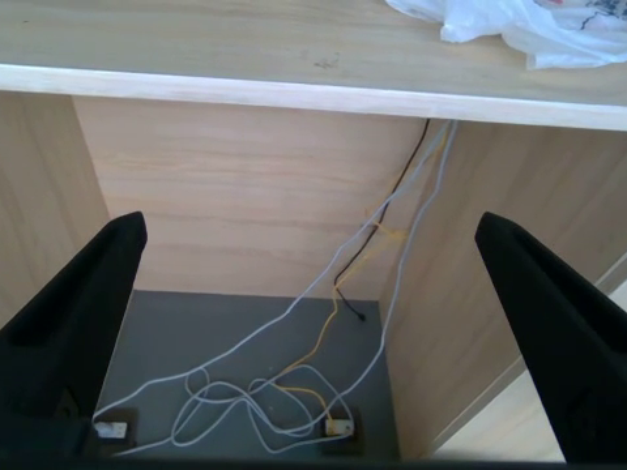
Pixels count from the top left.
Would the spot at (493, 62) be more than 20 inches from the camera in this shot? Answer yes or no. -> no
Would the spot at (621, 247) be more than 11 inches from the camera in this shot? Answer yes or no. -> yes
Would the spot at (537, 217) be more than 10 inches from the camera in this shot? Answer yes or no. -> yes
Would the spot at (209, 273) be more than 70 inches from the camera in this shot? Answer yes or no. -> no
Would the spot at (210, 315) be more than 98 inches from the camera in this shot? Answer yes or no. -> no
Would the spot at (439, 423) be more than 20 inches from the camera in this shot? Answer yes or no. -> yes
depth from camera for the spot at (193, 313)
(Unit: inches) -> 48.5 inches
